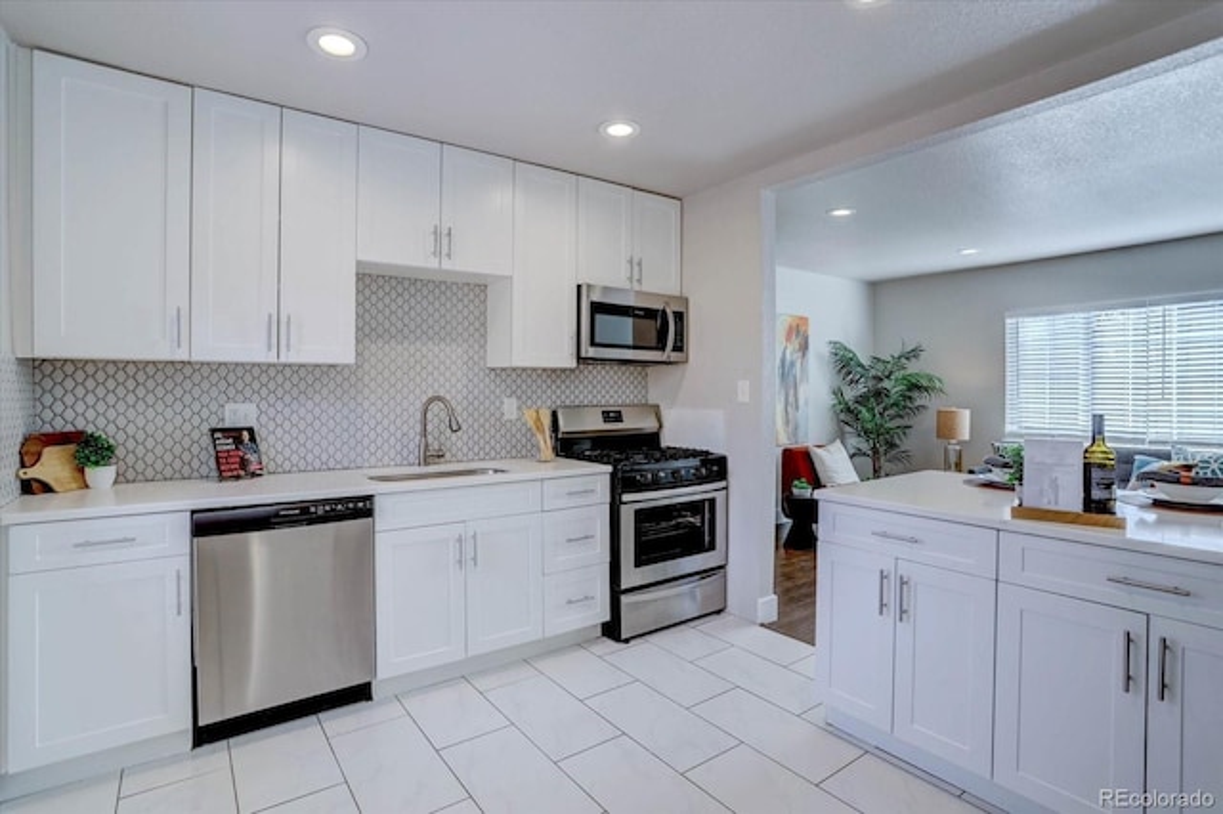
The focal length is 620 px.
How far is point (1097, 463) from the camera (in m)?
1.871
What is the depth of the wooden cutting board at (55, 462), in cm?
227.9
